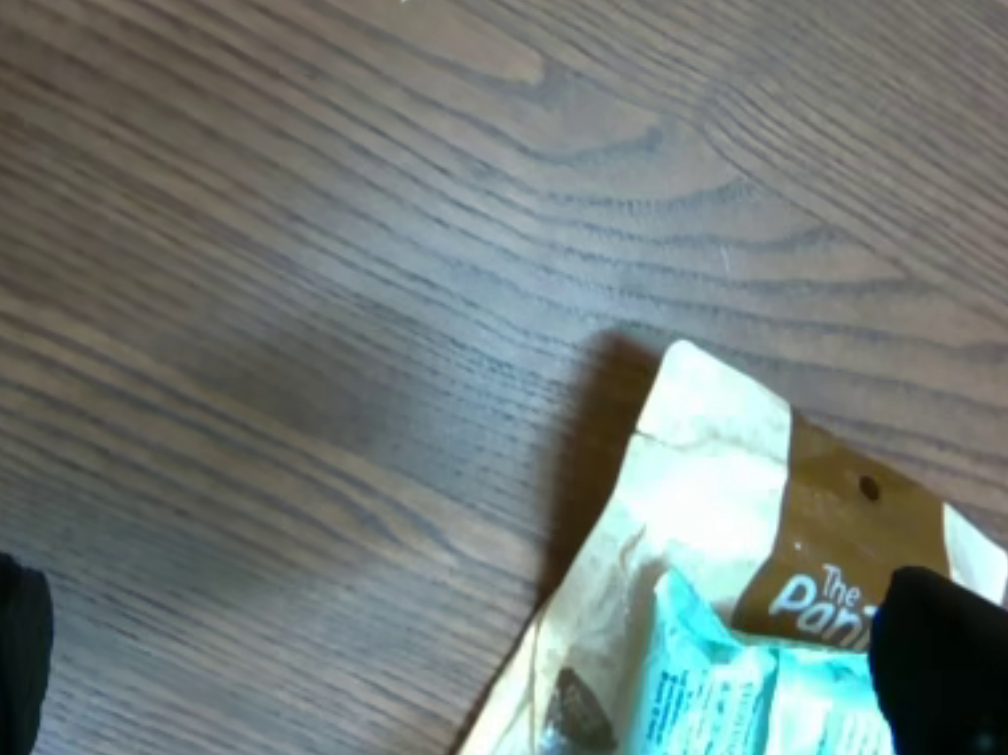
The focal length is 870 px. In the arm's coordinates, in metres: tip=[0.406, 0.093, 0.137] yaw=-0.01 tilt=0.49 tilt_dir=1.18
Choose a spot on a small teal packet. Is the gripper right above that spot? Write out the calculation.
Small teal packet: pixel (754, 708)
Spot straight below the gripper: (343, 416)
Offset right in the image ≈ 0.099 m
Offset up in the image ≈ -0.068 m
Image right, in the arm's axes = (cos(yaw), sin(yaw)) = (cos(-0.01), sin(-0.01)) = (1.000, -0.010)
Image up, in the arm's axes = (-sin(yaw), cos(yaw)) = (0.010, 1.000)
Move = offset right × image right + offset up × image up = 0.099 × (1.000, -0.010) + (-0.068) × (0.010, 1.000) = (0.098, -0.069) m
New position = tip + move = (0.406, 0.093) + (0.098, -0.069) = (0.504, 0.024) m
Distance to move = √(0.098² + (-0.069)²) = 0.120 m
Lined up (within 0.02 m)? 0.120 ≥ 0.02, so no
